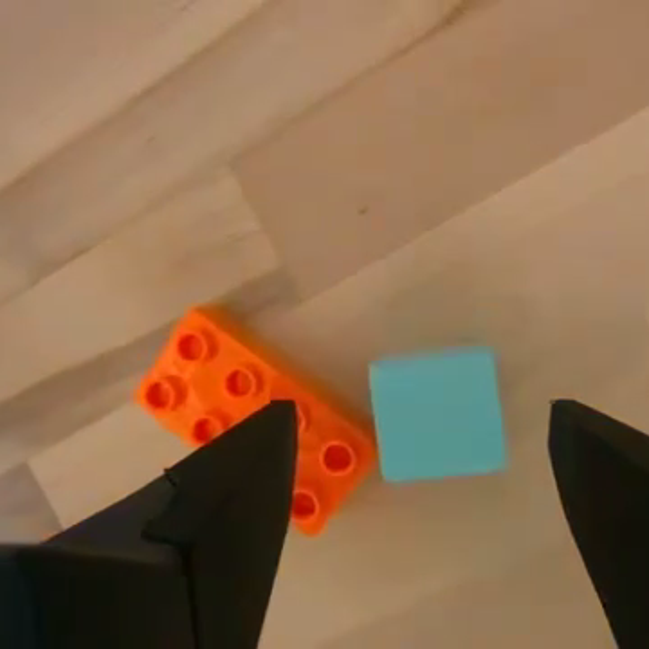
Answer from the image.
Looking at this image, is the teal block at (438, 413) narrow enough for a gripper whose fingers open to 0.6 inches? True or false?
=> false
If the robot picked up the teal block at (438, 413), would it need to carry it left or right to reach the orange block at (219, 390)?
=> left
